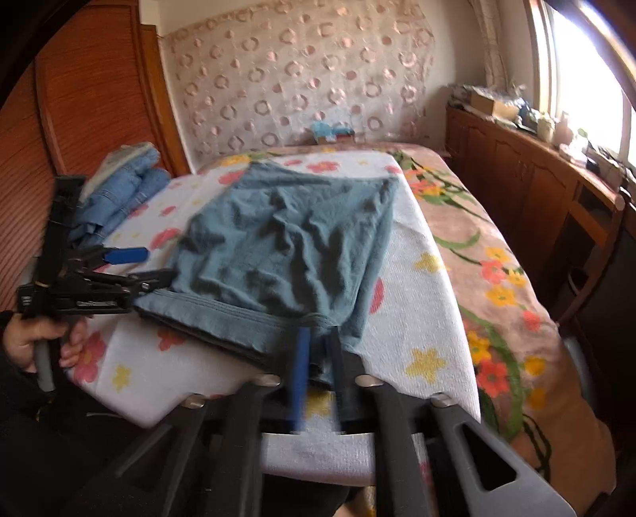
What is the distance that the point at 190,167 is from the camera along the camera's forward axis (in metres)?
2.118

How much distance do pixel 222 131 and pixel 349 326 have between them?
91.45 inches

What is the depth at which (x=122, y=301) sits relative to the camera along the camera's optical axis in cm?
15.0

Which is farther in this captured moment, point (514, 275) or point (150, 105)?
point (150, 105)

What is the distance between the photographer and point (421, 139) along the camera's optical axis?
1749 mm

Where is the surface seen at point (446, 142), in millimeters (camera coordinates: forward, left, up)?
(1720, -1122, 1122)

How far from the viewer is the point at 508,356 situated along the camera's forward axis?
34.6cm

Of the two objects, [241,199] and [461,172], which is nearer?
[241,199]

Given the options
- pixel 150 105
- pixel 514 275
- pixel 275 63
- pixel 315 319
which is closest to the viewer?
pixel 315 319

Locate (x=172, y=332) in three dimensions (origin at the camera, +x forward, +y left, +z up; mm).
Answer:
(181, 124, -52)

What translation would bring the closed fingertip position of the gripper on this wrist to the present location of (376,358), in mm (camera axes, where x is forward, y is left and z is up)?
(21, -37, -20)

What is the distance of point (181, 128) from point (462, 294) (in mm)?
2550

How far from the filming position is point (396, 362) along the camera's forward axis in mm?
146

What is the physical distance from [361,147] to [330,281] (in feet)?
4.314

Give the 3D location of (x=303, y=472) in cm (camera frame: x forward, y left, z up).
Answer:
(10.3, 0.8, -11.2)

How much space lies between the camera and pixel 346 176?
361 millimetres

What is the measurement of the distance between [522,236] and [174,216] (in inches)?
57.87

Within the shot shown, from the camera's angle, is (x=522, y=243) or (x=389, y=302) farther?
(x=522, y=243)

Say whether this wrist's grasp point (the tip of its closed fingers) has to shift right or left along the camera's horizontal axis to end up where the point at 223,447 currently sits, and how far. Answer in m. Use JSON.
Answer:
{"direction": "left", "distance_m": 0.025}

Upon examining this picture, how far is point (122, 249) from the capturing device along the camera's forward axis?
0.224m

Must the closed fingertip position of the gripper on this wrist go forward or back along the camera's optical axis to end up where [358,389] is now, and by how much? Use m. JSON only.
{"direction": "back", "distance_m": 0.052}

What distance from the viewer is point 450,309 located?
0.554ft

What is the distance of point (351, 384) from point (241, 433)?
42mm

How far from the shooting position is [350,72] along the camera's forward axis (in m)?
1.458

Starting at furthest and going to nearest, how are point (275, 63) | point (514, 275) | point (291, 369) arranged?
point (275, 63)
point (514, 275)
point (291, 369)

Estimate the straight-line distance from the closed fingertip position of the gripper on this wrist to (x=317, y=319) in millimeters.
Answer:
22

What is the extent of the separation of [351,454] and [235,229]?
0.750 feet
